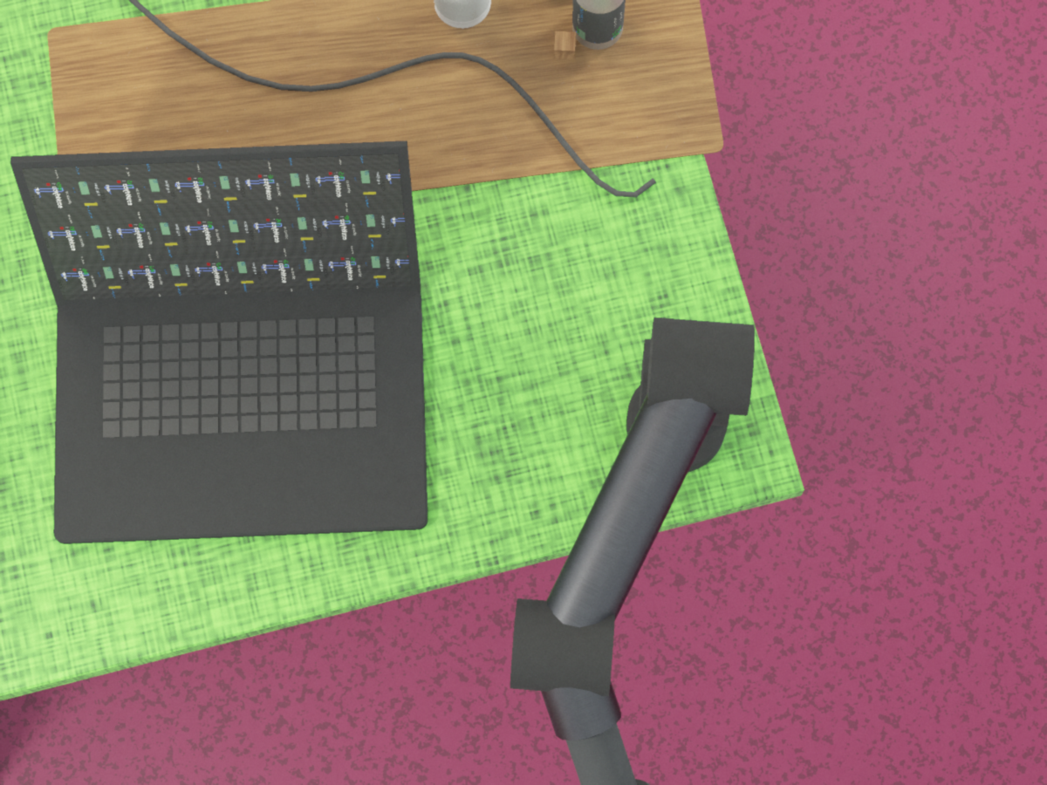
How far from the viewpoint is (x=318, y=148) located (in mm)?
2002

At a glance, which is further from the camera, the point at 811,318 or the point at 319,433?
the point at 811,318

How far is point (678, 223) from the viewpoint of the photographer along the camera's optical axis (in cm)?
221.1

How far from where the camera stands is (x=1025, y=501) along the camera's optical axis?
2784 millimetres

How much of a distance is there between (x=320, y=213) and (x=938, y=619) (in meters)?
1.07

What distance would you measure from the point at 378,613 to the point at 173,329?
689 mm

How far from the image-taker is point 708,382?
1.74 m

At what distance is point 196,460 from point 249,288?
17.5 centimetres

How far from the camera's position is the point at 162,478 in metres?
2.13

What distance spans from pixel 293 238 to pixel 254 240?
37 millimetres

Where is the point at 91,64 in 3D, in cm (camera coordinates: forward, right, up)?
(225.9, -43.8, 33.3)

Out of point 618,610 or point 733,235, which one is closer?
point 618,610

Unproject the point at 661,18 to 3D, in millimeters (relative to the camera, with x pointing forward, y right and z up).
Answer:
(2268, 141, 380)

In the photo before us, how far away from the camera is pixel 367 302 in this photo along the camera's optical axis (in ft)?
7.15

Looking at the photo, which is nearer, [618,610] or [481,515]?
[618,610]

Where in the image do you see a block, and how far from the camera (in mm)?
[564,44], 2238 mm

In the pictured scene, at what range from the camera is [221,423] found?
214.8cm

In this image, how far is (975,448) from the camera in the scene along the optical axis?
110.34 inches
